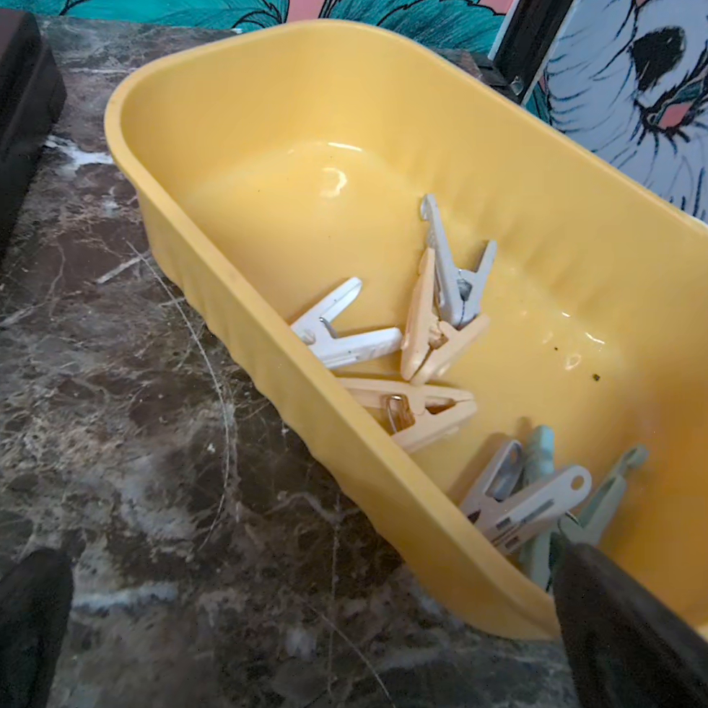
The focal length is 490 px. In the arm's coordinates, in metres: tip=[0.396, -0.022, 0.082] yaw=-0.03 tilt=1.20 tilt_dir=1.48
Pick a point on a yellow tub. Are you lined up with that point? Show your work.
Yellow tub: pixel (293, 75)
Where the gripper would land if lowered vertically: (271, 638)
Offset right in the picture ≈ -0.006 m, after correcting for the viewing angle (in raw pixels, the point is right of the landing spot)
Offset up in the picture ≈ 0.216 m
Picture right, in the arm's axes = (cos(yaw), sin(yaw)) = (cos(-0.03), sin(-0.03)) = (1.000, -0.030)
Picture up, in the arm's axes = (-sin(yaw), cos(yaw)) = (0.030, 1.000)
Move = offset right × picture right + offset up × picture up = -0.006 × (1.000, -0.030) + 0.216 × (0.030, 1.000) = (0.000, 0.216) m
Goal = tip + move = (0.396, -0.022) + (0.000, 0.216) = (0.396, 0.194) m
Distance to move = √(0.000² + 0.216²) = 0.216 m
Lined up (within 0.02 m)? 0.216 ≥ 0.02, so no
